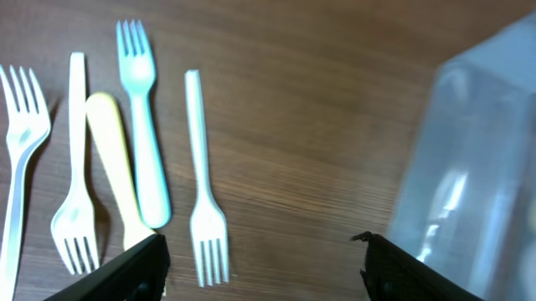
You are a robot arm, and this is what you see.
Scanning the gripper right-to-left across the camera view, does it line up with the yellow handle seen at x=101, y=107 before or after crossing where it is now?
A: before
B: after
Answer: B
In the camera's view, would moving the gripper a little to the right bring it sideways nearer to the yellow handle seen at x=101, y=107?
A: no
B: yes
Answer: A
